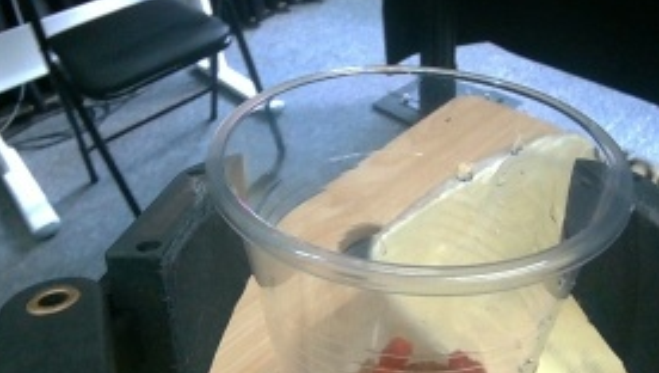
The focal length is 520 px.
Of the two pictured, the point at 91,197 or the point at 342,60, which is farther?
the point at 342,60

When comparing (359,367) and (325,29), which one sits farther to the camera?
(325,29)

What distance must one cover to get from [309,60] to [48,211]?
3.448ft

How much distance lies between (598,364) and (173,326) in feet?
1.077

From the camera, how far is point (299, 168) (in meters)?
0.119

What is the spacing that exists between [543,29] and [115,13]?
3.651 feet

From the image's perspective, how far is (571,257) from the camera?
0.222 feet

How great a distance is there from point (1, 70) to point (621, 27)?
162.7cm

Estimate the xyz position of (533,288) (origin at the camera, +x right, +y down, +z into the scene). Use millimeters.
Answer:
(28, 14, 70)

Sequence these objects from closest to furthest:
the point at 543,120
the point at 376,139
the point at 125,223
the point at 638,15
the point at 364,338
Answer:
the point at 364,338 < the point at 543,120 < the point at 376,139 < the point at 638,15 < the point at 125,223

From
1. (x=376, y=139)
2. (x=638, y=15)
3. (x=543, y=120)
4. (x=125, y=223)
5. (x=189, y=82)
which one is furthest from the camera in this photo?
(x=189, y=82)

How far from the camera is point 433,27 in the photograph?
1.471m

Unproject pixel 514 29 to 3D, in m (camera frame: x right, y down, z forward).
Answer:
(0.493, -0.416, 1.343)

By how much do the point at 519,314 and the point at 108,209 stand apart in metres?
1.552

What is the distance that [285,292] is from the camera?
7.8cm

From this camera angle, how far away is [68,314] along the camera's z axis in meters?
0.067

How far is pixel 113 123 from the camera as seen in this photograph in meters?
1.806

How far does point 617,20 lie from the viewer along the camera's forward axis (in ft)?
3.583

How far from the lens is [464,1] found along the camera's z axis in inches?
56.75

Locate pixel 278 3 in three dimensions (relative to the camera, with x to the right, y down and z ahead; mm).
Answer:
(-231, -838, 2377)

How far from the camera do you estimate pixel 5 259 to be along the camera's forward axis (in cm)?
139.0

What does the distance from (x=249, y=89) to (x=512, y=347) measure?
1.792 m
